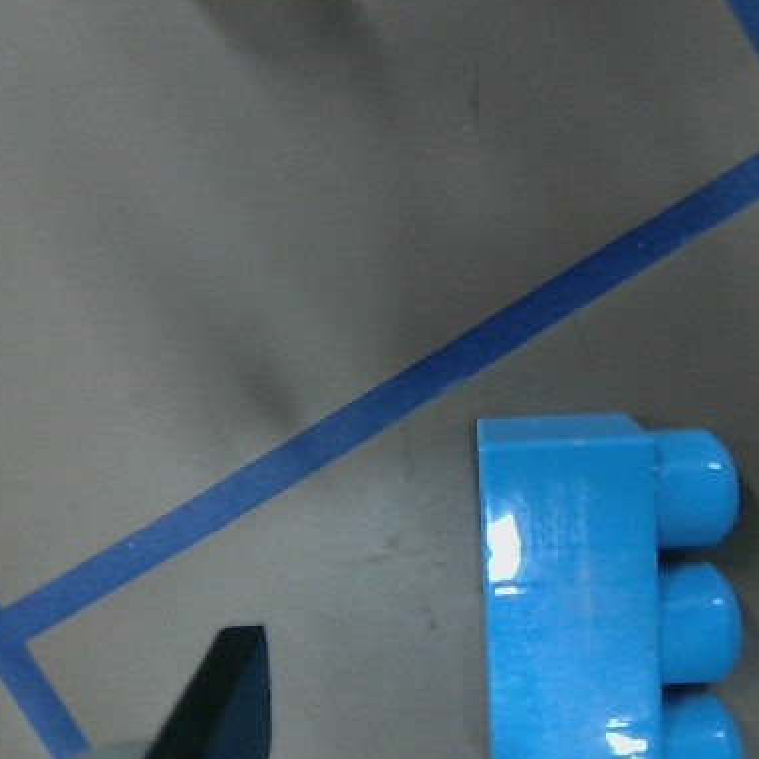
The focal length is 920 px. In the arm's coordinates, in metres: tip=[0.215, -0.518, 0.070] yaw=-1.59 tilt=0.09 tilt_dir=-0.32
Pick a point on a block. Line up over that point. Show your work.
Block: at (569, 607)
Spot straight below the gripper: (539, 572)
Gap right in the image ≈ 0.006 m
Gap up in the image ≈ -0.008 m
Image right, in the arm's axes = (cos(yaw), sin(yaw)) = (cos(-1.59), sin(-1.59)) = (-0.019, -1.000)
Image up, in the arm's axes = (-sin(yaw), cos(yaw)) = (1.000, -0.019)
Move = gap right × image right + gap up × image up = 0.006 × (-0.019, -1.000) + (-0.008) × (1.000, -0.019) = (-0.008, -0.006) m
New position = tip + move = (0.215, -0.518) + (-0.008, -0.006) = (0.207, -0.524) m
Length of the move = √((-0.008)² + (-0.006)²) = 0.010 m
Already lined up (within 0.02 m)? 0.010 < 0.02, so yes
